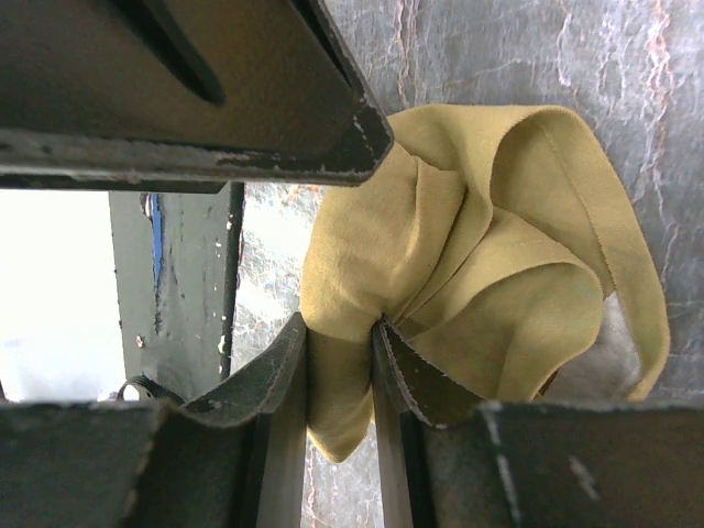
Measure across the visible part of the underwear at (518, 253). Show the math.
True size ≈ 9.2 cm
Edges: (300, 301), (640, 227)
Size in the image = √((640 - 300)² + (301 - 227)²) = 348 px
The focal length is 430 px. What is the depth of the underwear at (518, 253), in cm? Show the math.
Depth = focal length × true size / size in the image = 430 × 9.2 / 348 = 11.4 cm
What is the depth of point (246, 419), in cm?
6.2
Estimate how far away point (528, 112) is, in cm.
10.0
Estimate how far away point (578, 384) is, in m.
0.118
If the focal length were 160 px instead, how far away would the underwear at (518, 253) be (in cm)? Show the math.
Depth = focal length × true size / size in the image = 160 × 9.2 / 348 = 4.2 cm
